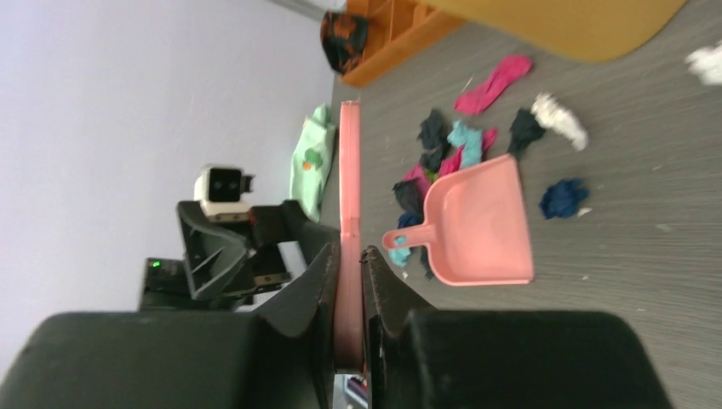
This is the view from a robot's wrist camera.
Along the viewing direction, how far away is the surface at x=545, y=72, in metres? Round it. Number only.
0.40
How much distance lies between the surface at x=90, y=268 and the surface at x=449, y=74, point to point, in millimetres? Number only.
727
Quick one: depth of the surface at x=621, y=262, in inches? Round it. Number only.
13
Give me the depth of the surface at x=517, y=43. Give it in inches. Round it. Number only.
17
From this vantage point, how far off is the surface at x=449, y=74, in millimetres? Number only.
532
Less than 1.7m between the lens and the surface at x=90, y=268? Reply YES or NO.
YES
